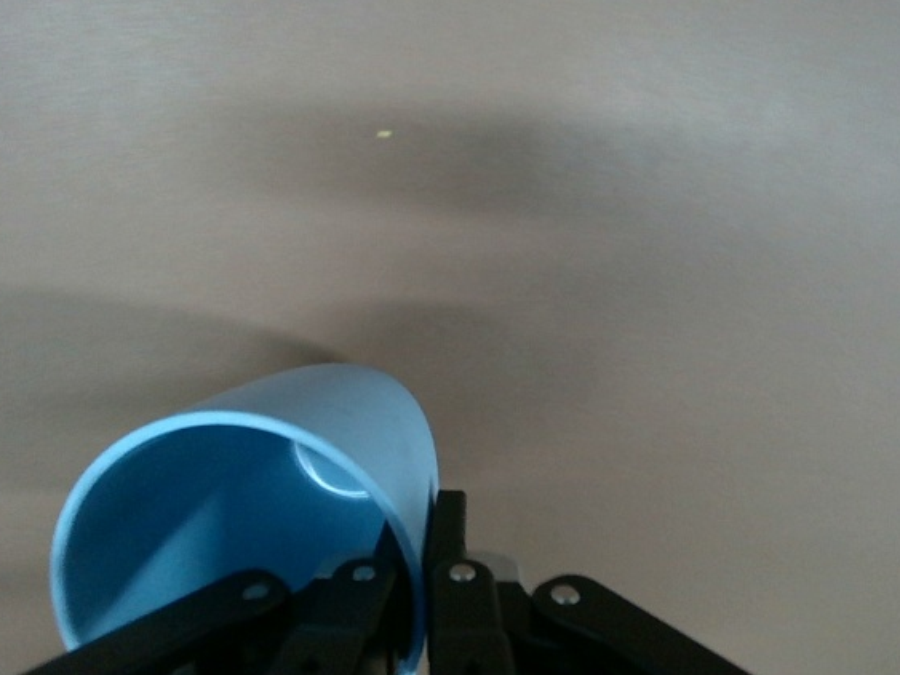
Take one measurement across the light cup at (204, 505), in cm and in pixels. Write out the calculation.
True span ≈ 7.5 cm
Opposite edges: (74, 488), (425, 536)
Apparent span = √((425 − 74)² + (536 − 488)²) = 354 px
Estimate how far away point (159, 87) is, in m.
0.194
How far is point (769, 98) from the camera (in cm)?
24.9
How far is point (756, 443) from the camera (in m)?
0.309
